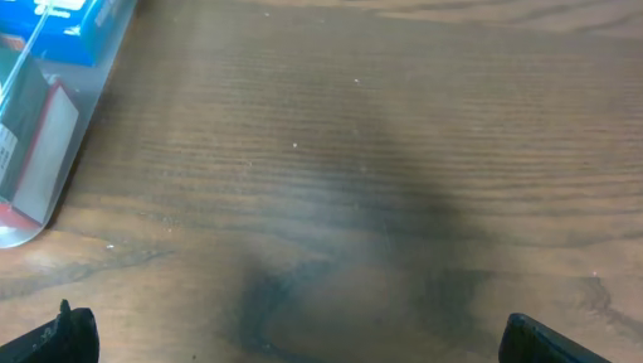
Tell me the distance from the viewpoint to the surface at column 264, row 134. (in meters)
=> 0.230 meters
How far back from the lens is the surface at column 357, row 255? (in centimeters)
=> 20.1 centimeters
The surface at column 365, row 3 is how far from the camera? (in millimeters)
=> 294 millimeters
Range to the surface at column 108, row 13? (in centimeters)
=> 23.8 centimeters
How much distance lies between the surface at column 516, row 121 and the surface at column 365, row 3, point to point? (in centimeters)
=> 13.1 centimeters
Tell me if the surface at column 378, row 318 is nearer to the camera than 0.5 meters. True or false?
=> true
